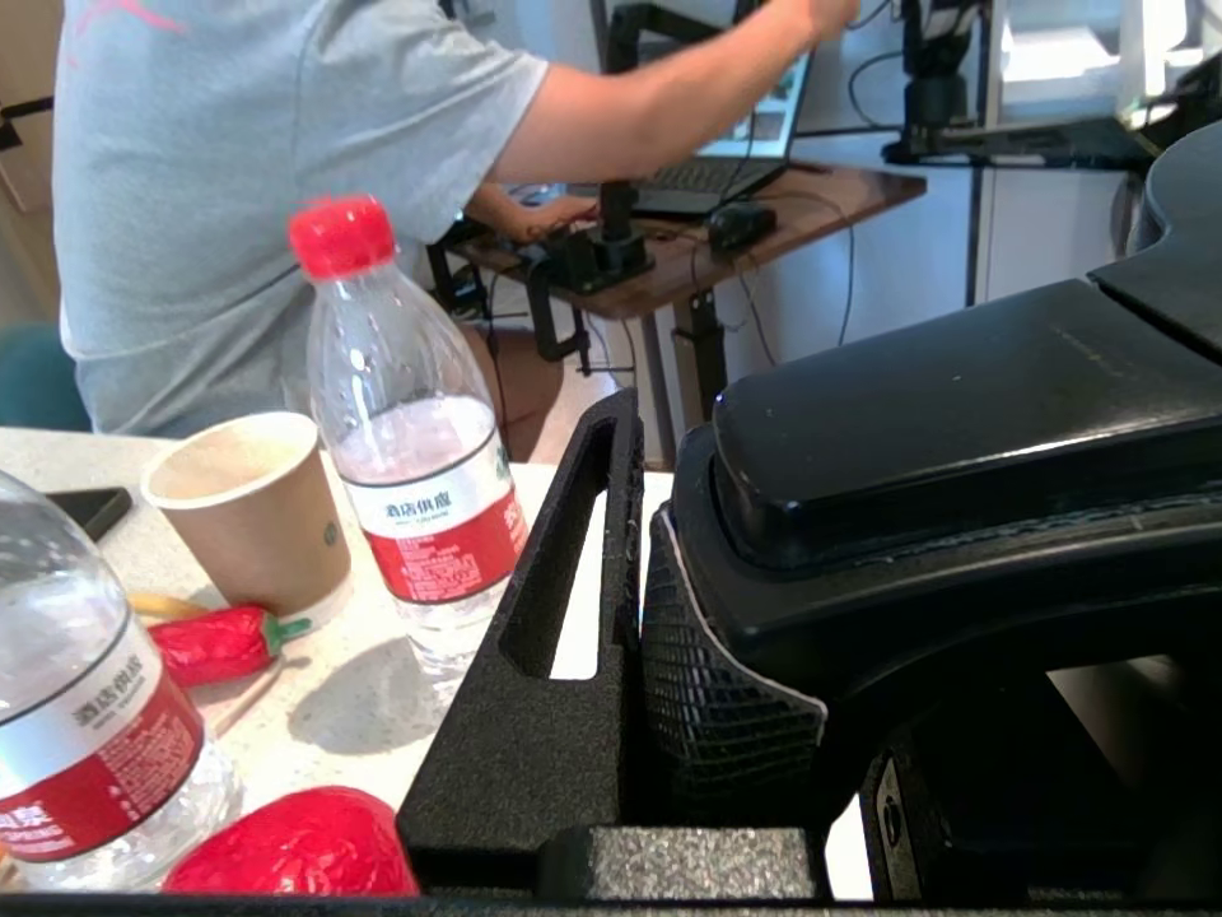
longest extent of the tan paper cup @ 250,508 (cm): 10.0
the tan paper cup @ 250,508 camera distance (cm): 37.1
